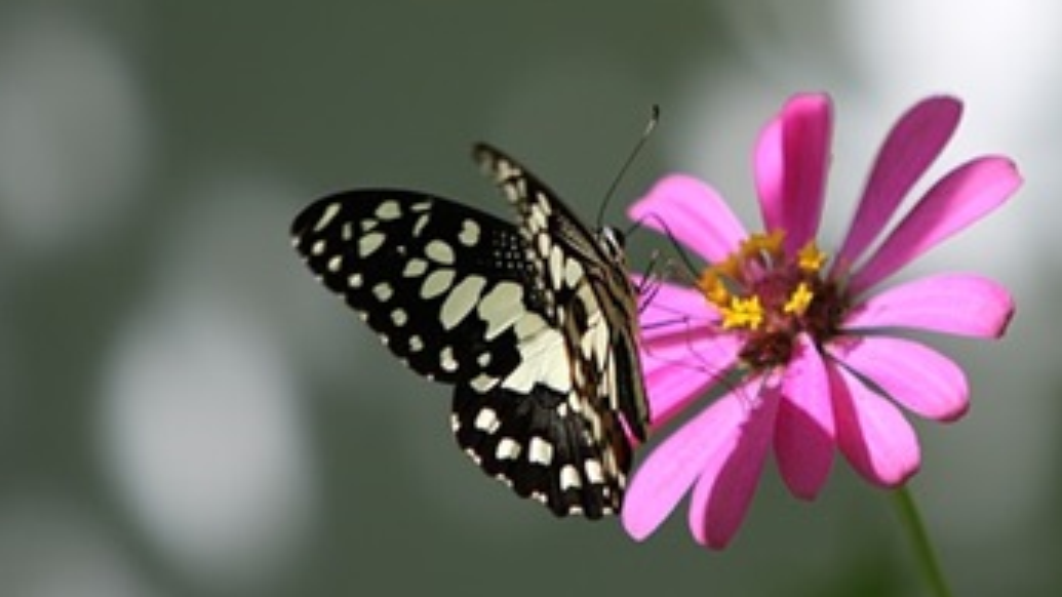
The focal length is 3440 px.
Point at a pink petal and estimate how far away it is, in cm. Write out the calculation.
Position in the image: (900, 170)
Edges: (838, 263), (946, 96)
Span in the image = sqrt((946 - 838)**2 + (263 - 96)**2) = 199 px
Real span ~ 2.4 cm
Distance from the camera = focal length * real span / span in the image = 3440 * 2.4 / 199 = 41.5 cm
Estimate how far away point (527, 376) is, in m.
0.429
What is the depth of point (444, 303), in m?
0.432
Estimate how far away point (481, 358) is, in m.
0.432
